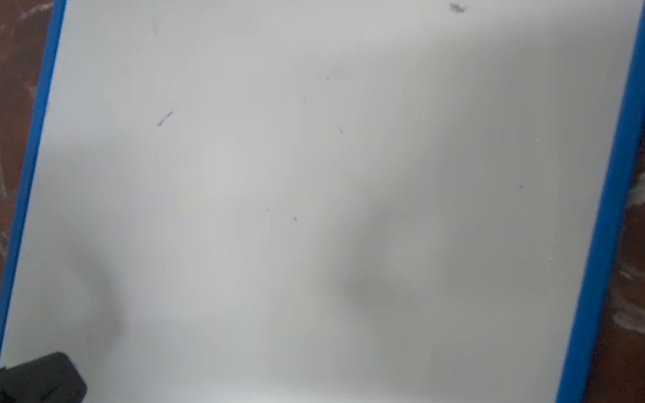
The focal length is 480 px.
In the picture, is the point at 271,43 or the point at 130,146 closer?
the point at 271,43

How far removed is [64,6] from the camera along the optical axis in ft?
0.687

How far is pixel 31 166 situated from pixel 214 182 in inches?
3.51

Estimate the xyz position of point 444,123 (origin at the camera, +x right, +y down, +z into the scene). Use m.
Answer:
(0.034, -0.020, 0.131)

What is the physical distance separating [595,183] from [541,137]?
17mm

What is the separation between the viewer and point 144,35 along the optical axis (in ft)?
0.615

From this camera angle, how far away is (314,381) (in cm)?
14.9

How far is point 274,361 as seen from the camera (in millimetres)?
157

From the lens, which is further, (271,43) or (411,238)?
(271,43)

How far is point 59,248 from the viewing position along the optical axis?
0.206 m

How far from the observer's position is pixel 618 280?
107mm

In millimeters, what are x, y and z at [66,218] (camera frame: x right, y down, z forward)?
(-93, 5, 204)

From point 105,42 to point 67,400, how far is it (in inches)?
4.54

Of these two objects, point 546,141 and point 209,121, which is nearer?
point 546,141

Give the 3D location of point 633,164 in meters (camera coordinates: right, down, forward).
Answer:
(0.075, -0.008, 0.106)

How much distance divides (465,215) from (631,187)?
0.042 meters

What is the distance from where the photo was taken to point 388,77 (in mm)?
139

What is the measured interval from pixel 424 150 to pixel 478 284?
38mm

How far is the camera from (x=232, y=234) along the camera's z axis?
0.166 meters

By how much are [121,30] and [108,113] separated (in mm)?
29

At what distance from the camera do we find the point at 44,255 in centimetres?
21.0

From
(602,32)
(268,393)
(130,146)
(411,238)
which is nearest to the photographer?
(602,32)

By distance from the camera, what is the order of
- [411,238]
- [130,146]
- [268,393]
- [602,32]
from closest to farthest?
1. [602,32]
2. [411,238]
3. [268,393]
4. [130,146]
